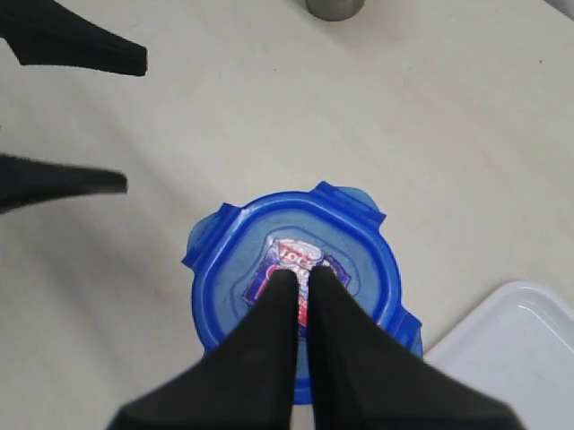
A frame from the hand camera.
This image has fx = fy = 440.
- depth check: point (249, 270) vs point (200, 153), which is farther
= point (200, 153)
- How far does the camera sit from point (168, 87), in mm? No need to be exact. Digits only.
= 445
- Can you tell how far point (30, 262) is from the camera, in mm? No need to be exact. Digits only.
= 388
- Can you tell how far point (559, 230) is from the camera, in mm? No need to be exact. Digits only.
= 365
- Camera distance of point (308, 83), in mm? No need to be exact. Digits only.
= 435
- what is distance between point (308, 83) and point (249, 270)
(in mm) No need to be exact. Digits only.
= 285
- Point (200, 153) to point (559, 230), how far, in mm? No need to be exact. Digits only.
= 315
